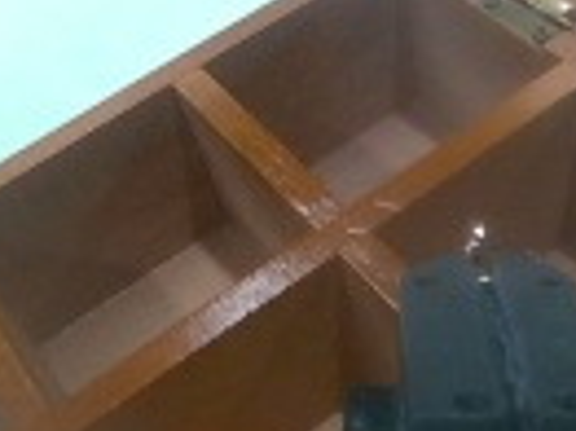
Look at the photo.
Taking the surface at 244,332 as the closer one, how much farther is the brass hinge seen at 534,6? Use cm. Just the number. 3.3
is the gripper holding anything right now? nothing that can be seen
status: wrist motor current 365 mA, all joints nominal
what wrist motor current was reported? 365 mA
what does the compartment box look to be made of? varnished wood
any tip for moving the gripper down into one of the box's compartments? go in slowly, clear of the walls
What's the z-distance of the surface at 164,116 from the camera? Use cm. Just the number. 21.7
